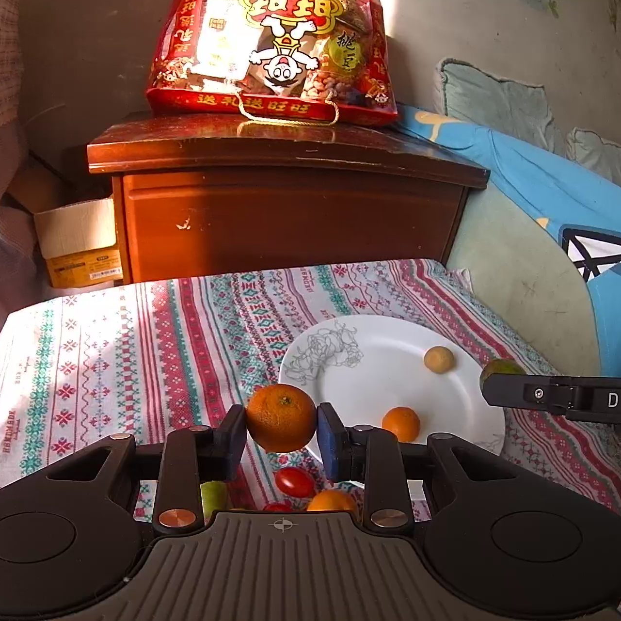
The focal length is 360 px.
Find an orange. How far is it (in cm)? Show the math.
Location: (280, 418)
Opposite edges: (281, 383), (281, 453)
Apparent span = 453 - 383 = 70 px
Real span ≈ 2.9 cm
Distance = focal length × real span / apparent span = 360 × 2.9 / 70 = 14.9 cm
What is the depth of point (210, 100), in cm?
46.4
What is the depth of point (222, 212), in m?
0.368
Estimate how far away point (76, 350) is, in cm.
30.0
